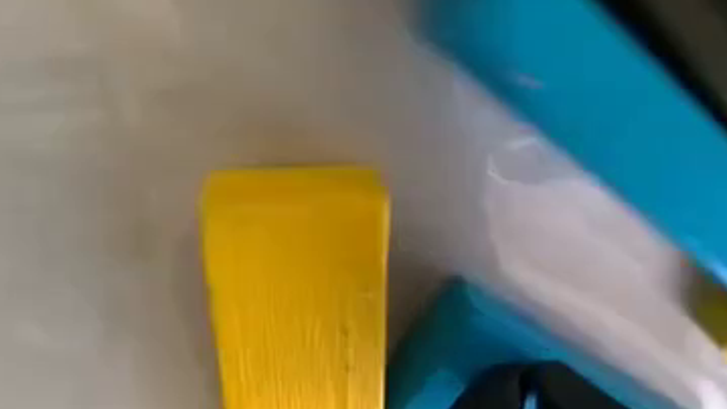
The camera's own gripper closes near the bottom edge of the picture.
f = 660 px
Pointing the fingers straight at the yellow bar at 294,219 calls for a shift of 3 centimeters to the left and 3 centimeters up.
Pointing the TCP at the blue block at 519,25 means moving it in the image up.
The z-distance from the camera to the yellow bar at 294,219 is 9 centimeters.
